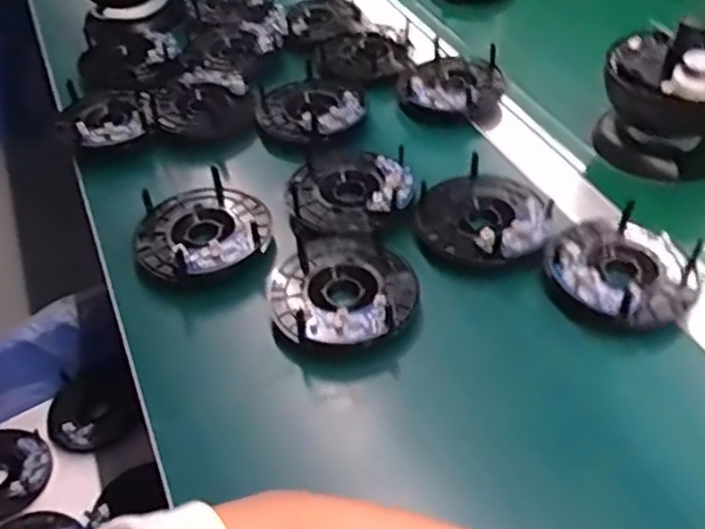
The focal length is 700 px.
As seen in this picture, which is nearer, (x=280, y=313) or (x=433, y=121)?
(x=280, y=313)

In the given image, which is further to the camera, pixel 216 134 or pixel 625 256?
pixel 216 134

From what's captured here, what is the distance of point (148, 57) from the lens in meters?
0.70

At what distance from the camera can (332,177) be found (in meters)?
0.57

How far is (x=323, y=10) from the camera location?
0.78 meters

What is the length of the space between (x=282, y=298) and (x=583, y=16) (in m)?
0.93

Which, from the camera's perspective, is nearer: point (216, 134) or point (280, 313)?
point (280, 313)

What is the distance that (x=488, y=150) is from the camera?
706 mm

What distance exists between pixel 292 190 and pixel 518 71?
0.87m

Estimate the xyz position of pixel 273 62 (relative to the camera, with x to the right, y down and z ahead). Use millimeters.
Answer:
(-79, -201, 700)

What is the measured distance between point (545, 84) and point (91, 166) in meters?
0.92

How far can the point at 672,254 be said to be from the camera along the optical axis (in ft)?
1.66

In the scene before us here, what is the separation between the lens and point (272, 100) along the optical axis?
0.66 meters

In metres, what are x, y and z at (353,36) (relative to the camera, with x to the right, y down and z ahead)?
(0.001, -0.241, 0.740)

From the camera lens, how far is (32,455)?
2.269ft

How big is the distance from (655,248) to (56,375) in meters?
0.59

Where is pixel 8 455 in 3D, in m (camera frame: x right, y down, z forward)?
(-0.344, 0.191, 0.701)

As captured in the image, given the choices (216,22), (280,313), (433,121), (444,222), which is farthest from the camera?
(216,22)

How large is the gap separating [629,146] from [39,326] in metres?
0.59

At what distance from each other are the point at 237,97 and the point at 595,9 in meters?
0.75

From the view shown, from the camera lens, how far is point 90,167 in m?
0.62

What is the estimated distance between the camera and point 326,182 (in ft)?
1.89

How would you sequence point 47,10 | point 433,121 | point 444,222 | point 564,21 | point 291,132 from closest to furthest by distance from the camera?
point 444,222 < point 291,132 < point 433,121 < point 47,10 < point 564,21
